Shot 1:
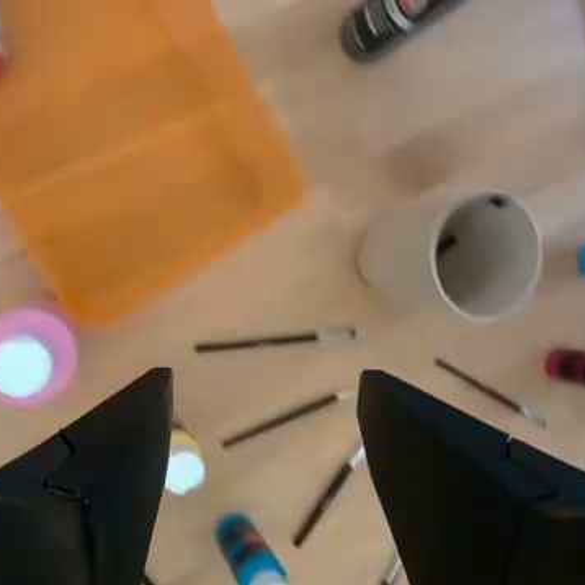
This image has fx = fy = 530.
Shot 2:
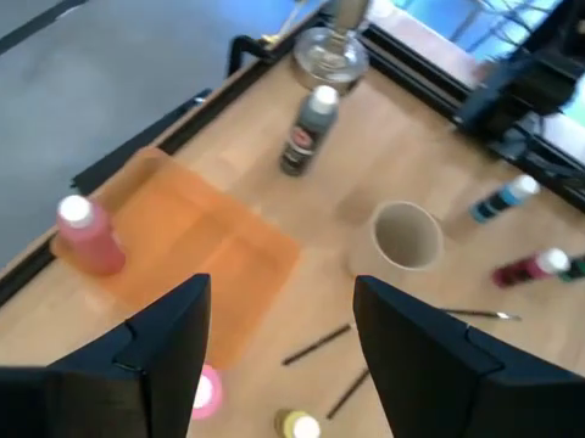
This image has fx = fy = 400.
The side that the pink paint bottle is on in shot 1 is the left.
